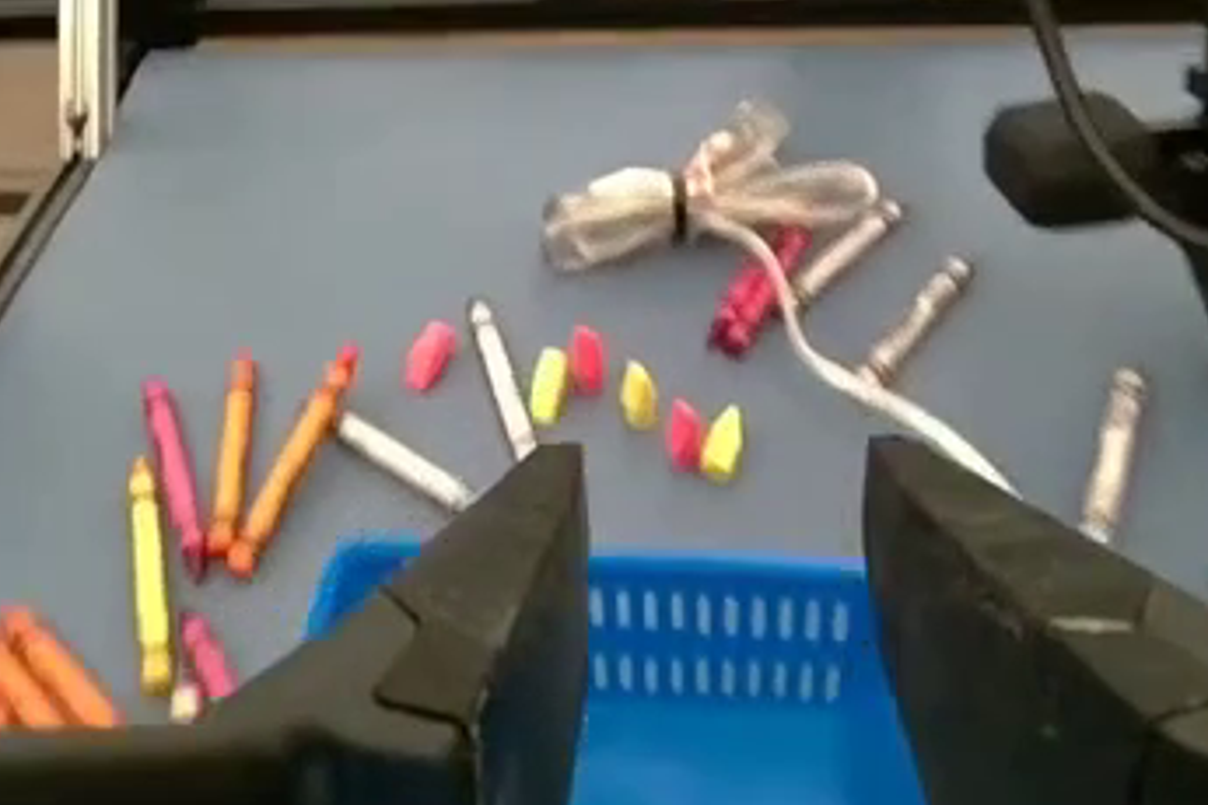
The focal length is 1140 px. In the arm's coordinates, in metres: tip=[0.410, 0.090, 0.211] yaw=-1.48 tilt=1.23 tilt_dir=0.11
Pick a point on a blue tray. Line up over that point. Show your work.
Blue tray: pixel (688, 652)
Going straight down, the gripper lands: below the picture
Offset right in the picture: about 0.000 m
Offset up in the picture: about 0.103 m
Picture right, in the arm's axes = (cos(yaw), sin(yaw)) = (cos(-1.48), sin(-1.48)) = (0.091, -0.996)
Picture up, in the arm's axes = (-sin(yaw), cos(yaw)) = (0.996, 0.091)
Move = offset right * picture right + offset up * picture up = 0.000 * (0.091, -0.996) + 0.103 * (0.996, 0.091) = (0.103, 0.009) m
New position = tip + move = (0.410, 0.090) + (0.103, 0.009) = (0.513, 0.099) m
Length of the move = sqrt(0.103^2 + 0.009^2) = 0.103 m
Lined up to begin with (within 0.02 m)? 0.103 >= 0.02, so no
